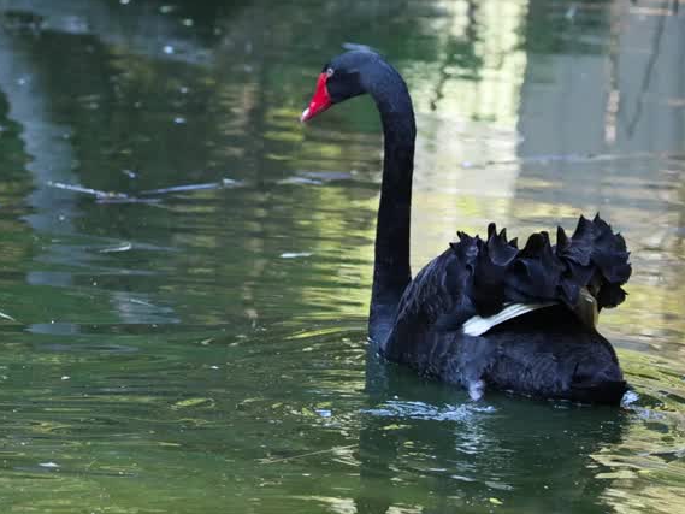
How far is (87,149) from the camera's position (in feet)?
55.7

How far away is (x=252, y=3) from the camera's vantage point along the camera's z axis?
2597 centimetres

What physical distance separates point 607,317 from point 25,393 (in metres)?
2.79

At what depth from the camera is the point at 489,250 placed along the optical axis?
411 inches

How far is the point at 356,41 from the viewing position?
23250mm

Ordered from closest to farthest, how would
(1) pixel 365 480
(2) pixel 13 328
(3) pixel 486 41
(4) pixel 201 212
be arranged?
(1) pixel 365 480
(2) pixel 13 328
(4) pixel 201 212
(3) pixel 486 41

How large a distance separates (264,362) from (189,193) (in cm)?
434

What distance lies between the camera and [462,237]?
1097 centimetres

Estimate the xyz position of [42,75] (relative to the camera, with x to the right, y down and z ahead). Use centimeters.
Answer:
(-153, -93, 2035)

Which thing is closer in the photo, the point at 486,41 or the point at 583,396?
the point at 583,396

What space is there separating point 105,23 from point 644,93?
4.31 meters

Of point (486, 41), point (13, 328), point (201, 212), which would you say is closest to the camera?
point (13, 328)

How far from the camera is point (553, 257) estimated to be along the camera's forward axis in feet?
33.3

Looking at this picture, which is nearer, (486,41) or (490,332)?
(490,332)

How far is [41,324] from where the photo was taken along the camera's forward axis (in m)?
11.8

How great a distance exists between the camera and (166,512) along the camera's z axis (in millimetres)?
8653

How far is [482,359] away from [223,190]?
15.8 ft

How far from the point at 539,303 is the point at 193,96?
31.1 feet

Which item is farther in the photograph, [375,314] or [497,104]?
[497,104]

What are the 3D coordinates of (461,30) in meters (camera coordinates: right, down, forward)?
(0.73, -1.38, 24.34)

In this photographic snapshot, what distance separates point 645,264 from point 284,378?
10.6 ft

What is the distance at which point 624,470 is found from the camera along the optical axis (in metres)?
9.58

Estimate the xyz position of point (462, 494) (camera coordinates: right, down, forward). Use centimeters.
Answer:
(28, 55, 919)
